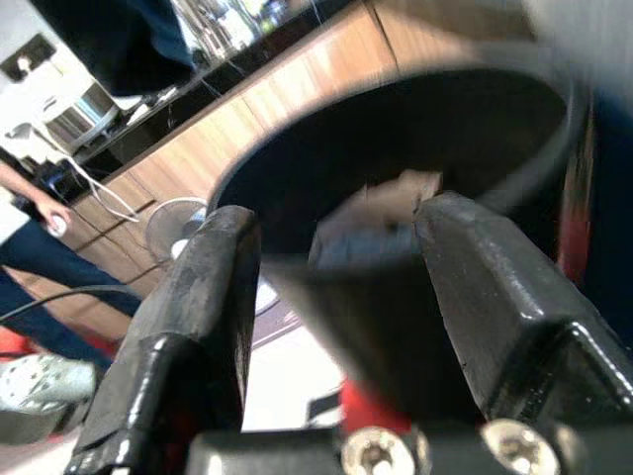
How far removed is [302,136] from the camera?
0.457 m

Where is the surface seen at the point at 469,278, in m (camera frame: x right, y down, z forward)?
(0.028, 0.008, 0.071)

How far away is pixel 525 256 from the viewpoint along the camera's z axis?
0.063 m

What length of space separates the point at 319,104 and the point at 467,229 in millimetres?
406

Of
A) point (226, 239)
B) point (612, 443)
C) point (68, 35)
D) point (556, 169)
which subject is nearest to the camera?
point (612, 443)

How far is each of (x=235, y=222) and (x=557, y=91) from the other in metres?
0.247

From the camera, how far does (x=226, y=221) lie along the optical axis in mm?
79

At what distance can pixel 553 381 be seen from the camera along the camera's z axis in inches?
2.30

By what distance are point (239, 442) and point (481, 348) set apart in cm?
4.4

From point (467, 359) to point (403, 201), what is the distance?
0.384 m

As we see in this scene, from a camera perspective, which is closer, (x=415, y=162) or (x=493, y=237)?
(x=493, y=237)

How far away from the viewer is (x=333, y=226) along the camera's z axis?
0.480 m

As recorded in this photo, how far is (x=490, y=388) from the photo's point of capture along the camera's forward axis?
0.221 feet

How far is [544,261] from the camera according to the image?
0.208 ft

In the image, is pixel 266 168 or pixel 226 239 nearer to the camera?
pixel 226 239

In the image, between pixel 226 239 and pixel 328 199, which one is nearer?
pixel 226 239

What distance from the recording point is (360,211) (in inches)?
18.60

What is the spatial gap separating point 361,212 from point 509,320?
1.359ft

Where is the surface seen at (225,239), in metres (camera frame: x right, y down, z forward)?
(-0.016, 0.001, 0.071)

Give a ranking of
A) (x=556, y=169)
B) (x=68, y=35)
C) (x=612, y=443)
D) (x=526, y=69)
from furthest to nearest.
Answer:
(x=68, y=35) > (x=526, y=69) > (x=556, y=169) > (x=612, y=443)

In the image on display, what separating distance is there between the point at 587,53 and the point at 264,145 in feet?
1.017

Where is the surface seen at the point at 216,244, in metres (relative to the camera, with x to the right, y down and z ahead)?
(-0.017, 0.002, 0.070)

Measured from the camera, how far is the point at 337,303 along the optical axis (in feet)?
0.736
